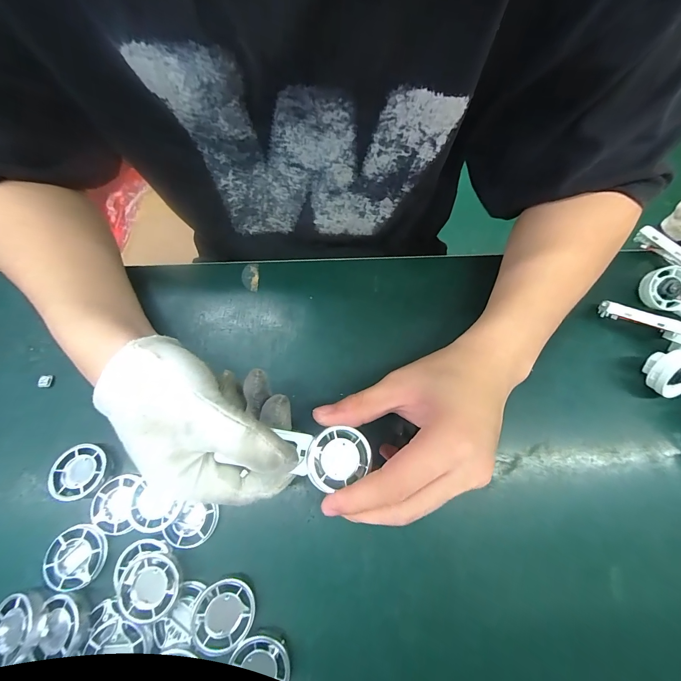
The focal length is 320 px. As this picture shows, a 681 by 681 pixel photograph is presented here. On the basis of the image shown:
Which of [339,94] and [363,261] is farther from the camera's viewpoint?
[363,261]

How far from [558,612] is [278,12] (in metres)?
0.429

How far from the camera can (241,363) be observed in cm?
28.4

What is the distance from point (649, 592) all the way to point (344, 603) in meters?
0.223

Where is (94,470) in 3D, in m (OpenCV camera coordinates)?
(-0.189, 0.100, 0.247)

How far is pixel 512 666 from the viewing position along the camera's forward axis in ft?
0.716

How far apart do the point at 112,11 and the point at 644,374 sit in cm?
47.2

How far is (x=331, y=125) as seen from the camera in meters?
0.268

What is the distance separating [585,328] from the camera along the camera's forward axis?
12.52 inches

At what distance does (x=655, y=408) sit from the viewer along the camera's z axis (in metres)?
0.289

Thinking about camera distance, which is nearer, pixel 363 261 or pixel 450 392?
pixel 450 392

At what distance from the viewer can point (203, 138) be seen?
276mm

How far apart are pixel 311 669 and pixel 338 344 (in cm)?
23.2

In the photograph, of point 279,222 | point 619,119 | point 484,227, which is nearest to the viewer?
point 619,119

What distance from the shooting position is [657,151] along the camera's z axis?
0.245 metres

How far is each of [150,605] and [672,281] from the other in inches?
19.44

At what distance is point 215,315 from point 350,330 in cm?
12.6

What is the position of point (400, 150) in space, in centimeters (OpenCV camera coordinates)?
(5.1, -16.3, 27.5)

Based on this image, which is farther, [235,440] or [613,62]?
[613,62]

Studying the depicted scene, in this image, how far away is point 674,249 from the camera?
31.4 cm

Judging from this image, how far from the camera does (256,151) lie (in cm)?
29.4

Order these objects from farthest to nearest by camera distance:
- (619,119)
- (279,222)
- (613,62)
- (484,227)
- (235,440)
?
(484,227), (279,222), (619,119), (613,62), (235,440)

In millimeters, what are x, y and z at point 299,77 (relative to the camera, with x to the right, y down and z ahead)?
(-29, -185, 226)
